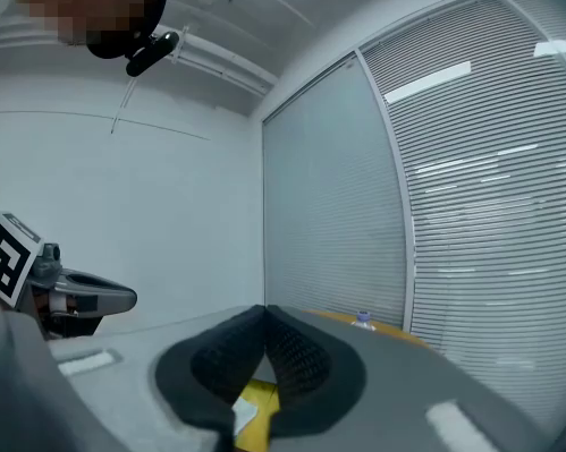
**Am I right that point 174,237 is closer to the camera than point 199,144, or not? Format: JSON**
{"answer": true}

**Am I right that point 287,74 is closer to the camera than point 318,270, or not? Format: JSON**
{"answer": false}

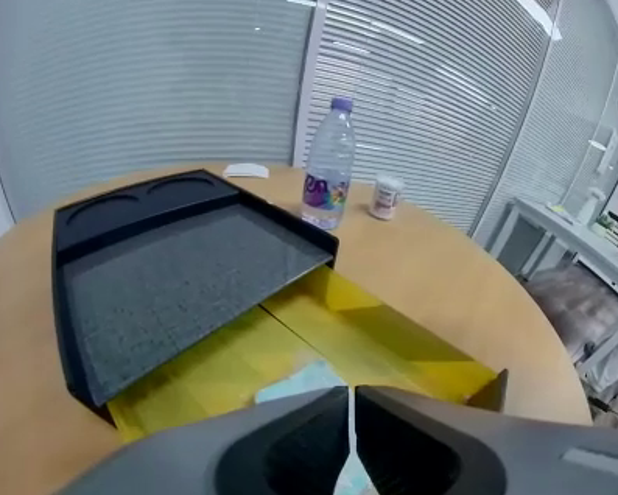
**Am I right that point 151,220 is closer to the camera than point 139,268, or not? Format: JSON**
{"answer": false}

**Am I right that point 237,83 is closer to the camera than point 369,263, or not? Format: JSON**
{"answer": false}

